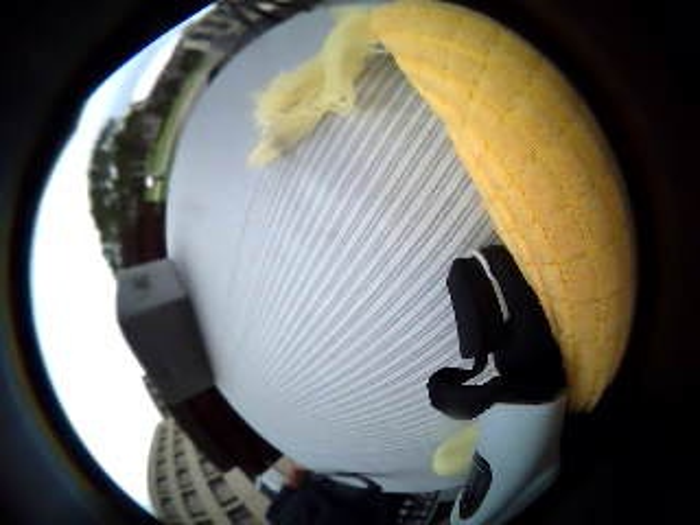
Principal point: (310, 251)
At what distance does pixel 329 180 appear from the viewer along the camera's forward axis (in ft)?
0.26

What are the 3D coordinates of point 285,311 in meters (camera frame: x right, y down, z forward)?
(-0.018, 0.042, 0.114)

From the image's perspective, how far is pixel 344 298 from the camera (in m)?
0.09

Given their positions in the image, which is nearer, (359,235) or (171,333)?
(359,235)

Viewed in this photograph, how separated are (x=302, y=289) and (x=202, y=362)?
0.39 metres

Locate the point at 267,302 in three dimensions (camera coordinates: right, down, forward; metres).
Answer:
(-0.033, 0.039, 0.123)

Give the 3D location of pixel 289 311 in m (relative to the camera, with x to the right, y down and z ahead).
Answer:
(-0.014, 0.041, 0.111)

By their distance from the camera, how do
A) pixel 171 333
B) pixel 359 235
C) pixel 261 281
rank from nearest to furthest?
1. pixel 359 235
2. pixel 261 281
3. pixel 171 333

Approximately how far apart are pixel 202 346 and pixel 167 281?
160 millimetres

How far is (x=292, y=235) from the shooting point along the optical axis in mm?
100

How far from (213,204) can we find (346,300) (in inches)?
5.99

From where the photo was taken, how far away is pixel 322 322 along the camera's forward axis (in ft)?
0.32

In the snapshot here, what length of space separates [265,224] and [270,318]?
0.07 metres

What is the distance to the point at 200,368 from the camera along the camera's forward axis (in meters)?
0.30

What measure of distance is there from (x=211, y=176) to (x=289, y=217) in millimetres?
118

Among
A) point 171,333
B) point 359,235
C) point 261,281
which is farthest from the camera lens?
point 171,333

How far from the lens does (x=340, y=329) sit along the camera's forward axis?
0.09m

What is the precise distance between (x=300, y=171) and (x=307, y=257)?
48 millimetres

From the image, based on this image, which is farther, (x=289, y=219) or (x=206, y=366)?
(x=206, y=366)

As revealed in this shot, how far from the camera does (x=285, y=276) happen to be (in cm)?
10.8

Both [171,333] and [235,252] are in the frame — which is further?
[171,333]

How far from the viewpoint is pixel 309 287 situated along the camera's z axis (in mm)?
99

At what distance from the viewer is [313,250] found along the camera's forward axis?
9.2 centimetres
